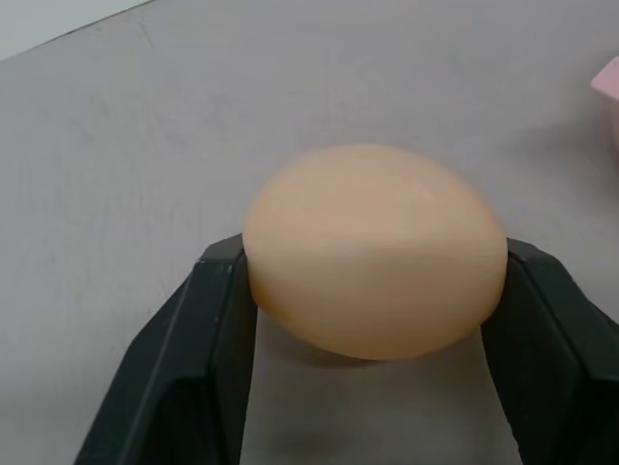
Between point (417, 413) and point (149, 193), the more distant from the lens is point (149, 193).
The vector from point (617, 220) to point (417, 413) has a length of 0.07 meters.
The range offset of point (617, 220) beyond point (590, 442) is 0.04 meters.
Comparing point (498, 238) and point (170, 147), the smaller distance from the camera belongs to point (498, 238).
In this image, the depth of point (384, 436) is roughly 0.08 meters.
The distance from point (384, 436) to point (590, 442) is 0.03 meters.
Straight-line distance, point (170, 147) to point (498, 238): 0.09 meters.
